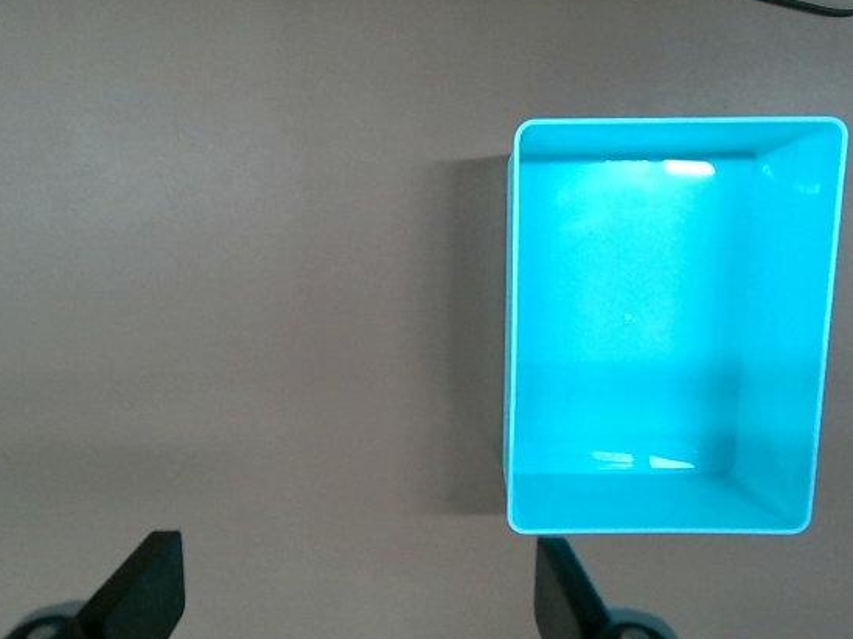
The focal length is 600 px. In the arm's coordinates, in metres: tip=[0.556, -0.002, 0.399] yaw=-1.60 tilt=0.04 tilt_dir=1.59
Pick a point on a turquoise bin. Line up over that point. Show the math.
Turquoise bin: at (656, 501)
Where the gripper would land: (406, 340)
Offset right in the image: about 0.220 m
Offset up in the image: about -0.139 m
Image right, in the arm's axes = (cos(yaw), sin(yaw)) = (cos(-1.60), sin(-1.60)) = (-0.029, -1.000)
Image up, in the arm's axes = (-sin(yaw), cos(yaw)) = (1.000, -0.029)
Move = offset right * image right + offset up * image up = 0.220 * (-0.029, -1.000) + (-0.139) * (1.000, -0.029) = (-0.145, -0.216) m
Goal = tip + move = (0.556, -0.002) + (-0.145, -0.216) = (0.411, -0.218) m
Distance to move = sqrt((-0.145)^2 + (-0.216)^2) = 0.260 m
Lined up before moving (within 0.02 m)? 0.260 >= 0.02, so no
